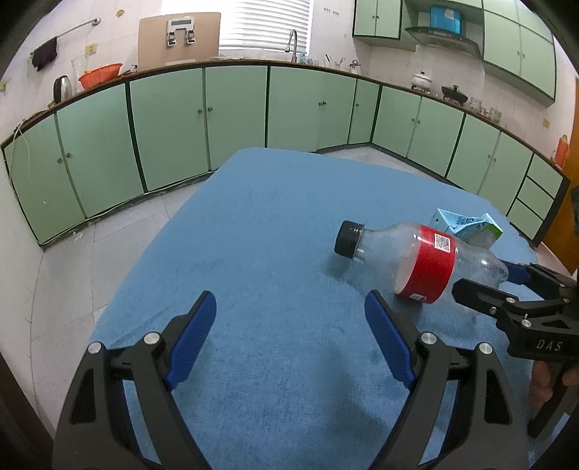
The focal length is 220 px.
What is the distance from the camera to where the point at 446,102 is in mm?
1362

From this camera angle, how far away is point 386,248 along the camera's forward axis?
157 mm

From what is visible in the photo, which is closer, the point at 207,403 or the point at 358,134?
the point at 207,403

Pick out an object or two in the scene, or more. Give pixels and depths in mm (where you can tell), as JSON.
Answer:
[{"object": "blue table cloth", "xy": [275, 231], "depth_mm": 226}, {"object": "empty clear plastic bottle", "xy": [423, 262]}]

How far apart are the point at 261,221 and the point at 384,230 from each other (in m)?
0.129

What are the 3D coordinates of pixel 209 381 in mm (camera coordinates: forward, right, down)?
(112, -52, 91)

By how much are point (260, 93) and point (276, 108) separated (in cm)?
17.6

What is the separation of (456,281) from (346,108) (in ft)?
6.645

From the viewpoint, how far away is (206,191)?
11.16 inches

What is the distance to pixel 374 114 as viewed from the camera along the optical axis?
2.010 m

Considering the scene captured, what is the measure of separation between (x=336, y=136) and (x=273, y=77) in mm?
858

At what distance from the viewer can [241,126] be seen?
1277 millimetres

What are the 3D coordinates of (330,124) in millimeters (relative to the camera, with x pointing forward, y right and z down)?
(1719, 331, -968)

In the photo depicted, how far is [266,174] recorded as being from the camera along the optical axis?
0.327 m

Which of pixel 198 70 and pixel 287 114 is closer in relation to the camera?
pixel 198 70

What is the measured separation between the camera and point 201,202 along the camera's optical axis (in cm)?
26.2

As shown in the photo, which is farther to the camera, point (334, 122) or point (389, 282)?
point (334, 122)

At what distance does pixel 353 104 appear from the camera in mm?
1735
